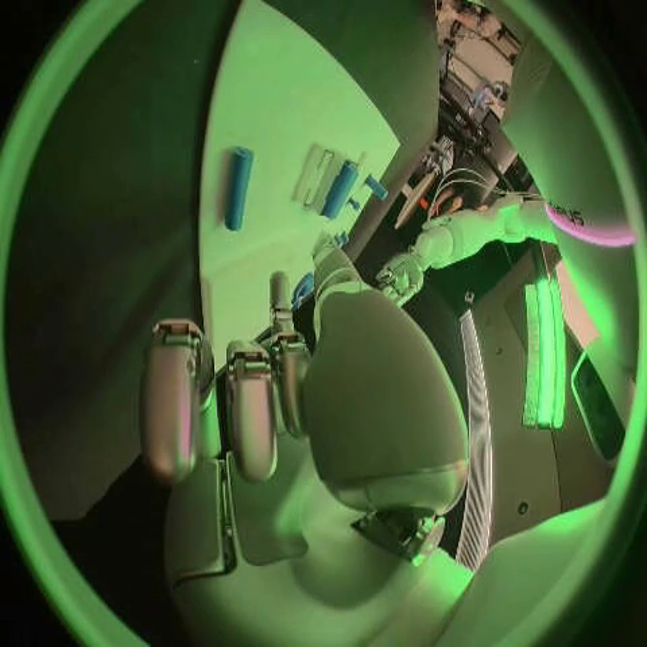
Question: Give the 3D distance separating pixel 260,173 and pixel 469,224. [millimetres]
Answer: The Euclidean distance from pixel 260,173 to pixel 469,224 measures 533 mm.

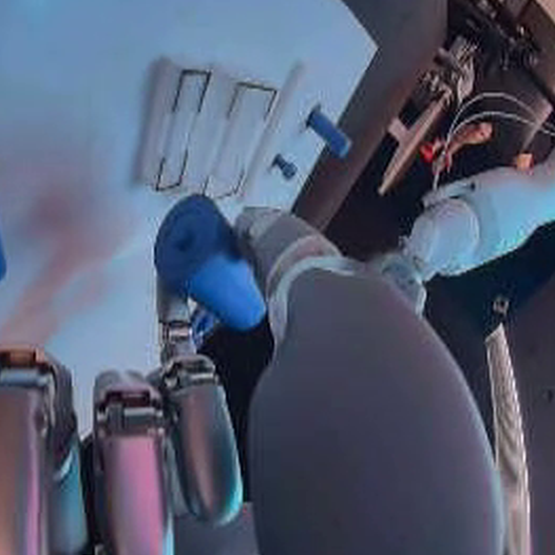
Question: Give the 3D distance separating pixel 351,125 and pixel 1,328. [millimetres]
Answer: The Euclidean distance from pixel 351,125 to pixel 1,328 measures 440 mm.

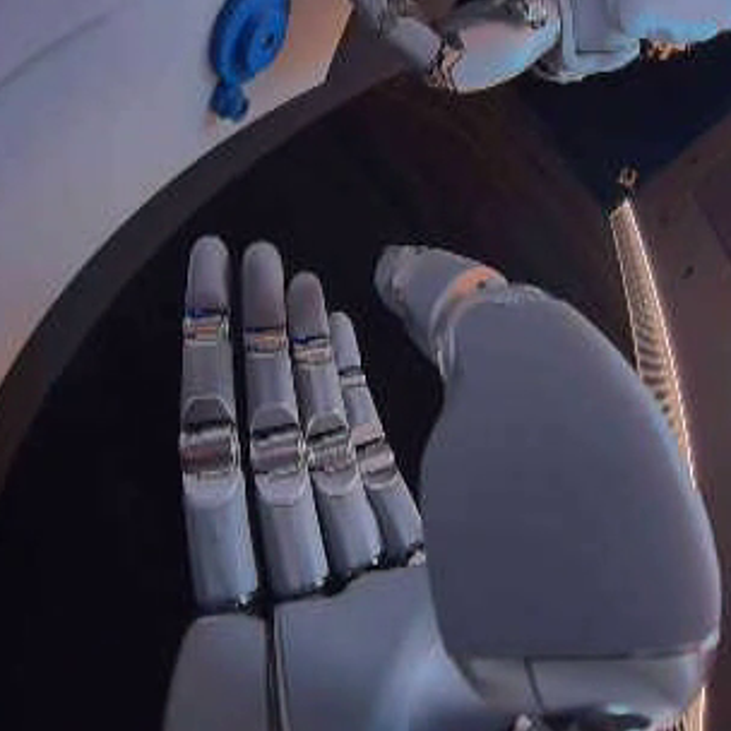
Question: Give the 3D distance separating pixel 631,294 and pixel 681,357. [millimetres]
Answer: The Euclidean distance from pixel 631,294 to pixel 681,357 measures 664 mm.

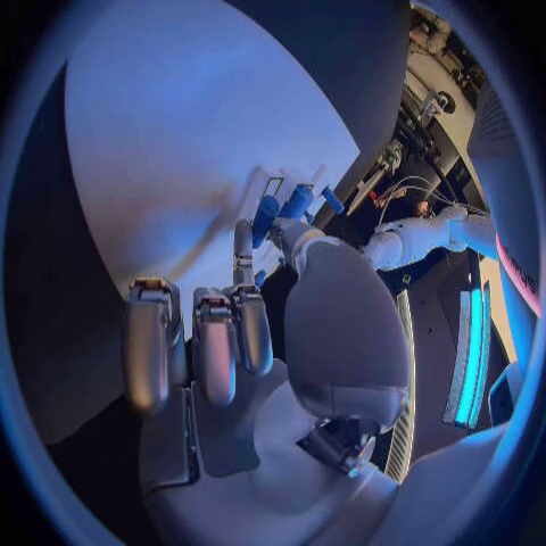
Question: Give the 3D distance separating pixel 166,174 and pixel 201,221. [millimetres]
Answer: The Euclidean distance from pixel 166,174 to pixel 201,221 measures 46 mm.

